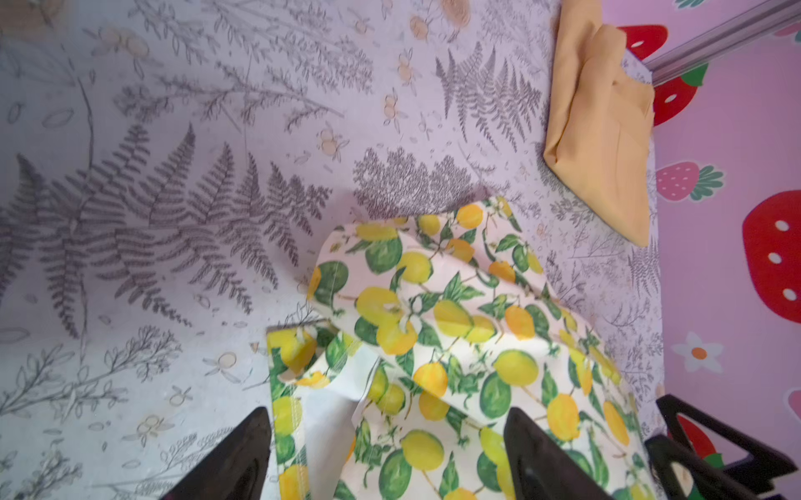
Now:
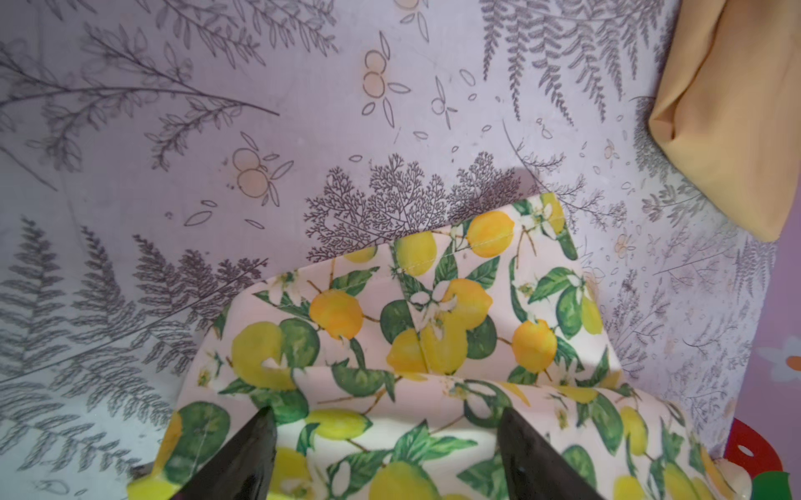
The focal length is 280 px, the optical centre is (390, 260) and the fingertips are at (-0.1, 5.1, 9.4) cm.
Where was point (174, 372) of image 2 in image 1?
[277, 245]
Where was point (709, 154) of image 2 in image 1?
[579, 174]
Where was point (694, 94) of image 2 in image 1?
[564, 140]
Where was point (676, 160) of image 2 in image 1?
[563, 178]
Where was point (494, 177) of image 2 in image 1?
[455, 171]
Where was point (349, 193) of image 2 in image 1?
[376, 163]
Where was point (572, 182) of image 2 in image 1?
[502, 183]
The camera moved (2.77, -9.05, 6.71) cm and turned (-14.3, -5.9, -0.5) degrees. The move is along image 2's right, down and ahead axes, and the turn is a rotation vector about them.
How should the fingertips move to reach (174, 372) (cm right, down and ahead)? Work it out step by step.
Same point in image 1: (277, 245)
Lens distortion: small
With the camera's turn undone = (277, 245) rotated by (14.3, 5.9, 0.5) degrees = (306, 173)
Parallax in y = 173 - 372 = -199 px
Pixels from centre = 173 - 260 = -87 px
Depth = (focal length × move down - pixels from centre × move ahead) / parallax = (280 × (-9.05) - (-87) × 6.71) / (-199) = (-2534 - (-583.77)) / (-199) = -1950.23 / (-199) = 9.8 cm
Right of the camera ≈ -7.6 cm
Down from the camera ≈ 3.6 cm
From the fingertips = (right, down, depth) - fingertips = (-7.6, 3.6, 9.8) - (-0.1, 5.1, 9.4) = (-7.5, -1.5, 0.4) cm
Is that point where the fingertips would close? no
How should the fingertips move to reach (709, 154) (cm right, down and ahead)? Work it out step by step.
Same point in image 1: (579, 174)
Lens distortion: small
With the camera's turn undone = (579, 174) rotated by (14.3, 5.9, 0.5) degrees = (654, 79)
Parallax in y = 79 - 154 = -75 px
Pixels from centre = 79 - 260 = -181 px
Depth = (focal length × move down - pixels from centre × move ahead) / parallax = (280 × (-9.05) - (-181) × 6.71) / (-75) = (-2534 - (-1214.51)) / (-75) = -1319.49 / (-75) = 17.6 cm
Right of the camera ≈ 20.1 cm
Down from the camera ≈ -6.3 cm
From the fingertips = (right, down, depth) - fingertips = (20.1, -6.3, 17.6) - (-0.1, 5.1, 9.4) = (20.2, -11.4, 8.2) cm
Is that point where the fingertips would close? no
